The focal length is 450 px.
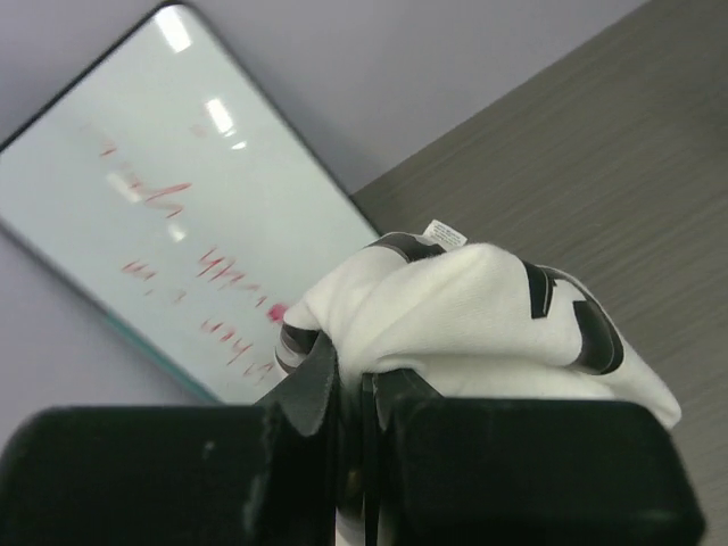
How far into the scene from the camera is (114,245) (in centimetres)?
49.0

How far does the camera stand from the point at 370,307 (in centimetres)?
11.9

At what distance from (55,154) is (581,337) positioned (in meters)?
0.517

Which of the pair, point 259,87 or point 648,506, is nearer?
point 648,506

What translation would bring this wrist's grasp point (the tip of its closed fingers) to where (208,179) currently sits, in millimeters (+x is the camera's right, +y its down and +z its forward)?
(-169, -125, 342)

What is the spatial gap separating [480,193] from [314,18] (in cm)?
31.0

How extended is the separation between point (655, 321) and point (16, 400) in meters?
0.626

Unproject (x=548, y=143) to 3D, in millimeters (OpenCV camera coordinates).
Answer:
(256, -184, 619)

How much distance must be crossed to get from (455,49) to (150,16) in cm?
37.3

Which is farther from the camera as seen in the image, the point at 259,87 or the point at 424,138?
the point at 424,138

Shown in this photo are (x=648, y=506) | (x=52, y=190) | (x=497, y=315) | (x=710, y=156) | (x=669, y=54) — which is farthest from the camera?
(x=669, y=54)

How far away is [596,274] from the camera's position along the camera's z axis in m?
0.519

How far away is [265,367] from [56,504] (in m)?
0.559

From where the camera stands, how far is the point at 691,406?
0.430 metres

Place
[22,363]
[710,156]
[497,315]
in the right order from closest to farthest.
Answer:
[497,315]
[22,363]
[710,156]

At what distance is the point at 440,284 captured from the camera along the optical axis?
11.7cm

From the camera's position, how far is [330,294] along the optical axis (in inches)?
5.30

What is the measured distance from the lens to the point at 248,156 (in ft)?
1.620

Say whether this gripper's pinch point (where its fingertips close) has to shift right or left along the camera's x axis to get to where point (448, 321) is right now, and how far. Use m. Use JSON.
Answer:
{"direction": "right", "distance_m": 0.025}

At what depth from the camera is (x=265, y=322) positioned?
1.809 ft

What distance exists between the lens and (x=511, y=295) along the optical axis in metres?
0.123

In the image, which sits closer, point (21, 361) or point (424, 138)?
point (21, 361)

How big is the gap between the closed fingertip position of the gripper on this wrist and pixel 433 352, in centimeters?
3.9

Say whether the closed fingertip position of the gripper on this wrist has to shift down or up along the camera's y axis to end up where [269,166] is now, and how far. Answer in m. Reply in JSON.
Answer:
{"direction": "up", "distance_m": 0.141}

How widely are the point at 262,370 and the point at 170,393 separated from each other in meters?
0.123

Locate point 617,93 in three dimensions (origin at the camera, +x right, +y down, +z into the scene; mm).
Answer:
(347, -250, 608)

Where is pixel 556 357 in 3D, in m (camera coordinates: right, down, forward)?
(0.055, 0.024, 0.127)
